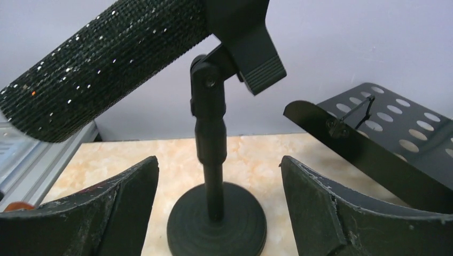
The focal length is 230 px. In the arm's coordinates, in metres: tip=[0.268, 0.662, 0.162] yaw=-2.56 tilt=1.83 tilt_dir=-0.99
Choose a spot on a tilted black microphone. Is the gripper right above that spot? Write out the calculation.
Tilted black microphone: at (107, 59)
Spot straight below the gripper: below the image
Error right in the image ≈ -0.054 m
Error up in the image ≈ 0.000 m
Image right, in the arm's axes = (cos(yaw), sin(yaw)) = (cos(-2.56), sin(-2.56)) = (-0.836, -0.549)
Image up, in the arm's axes = (-sin(yaw), cos(yaw)) = (0.549, -0.836)
Move = error right × image right + error up × image up = -0.054 × (-0.836, -0.549) + 0.000 × (0.549, -0.836) = (0.045, 0.030) m
New position = tip + move = (0.268, 0.662) + (0.045, 0.030) = (0.313, 0.692) m
Distance to move = √(0.045² + 0.030²) = 0.054 m
Lined up (within 0.02 m)? 0.054 ≥ 0.02, so no
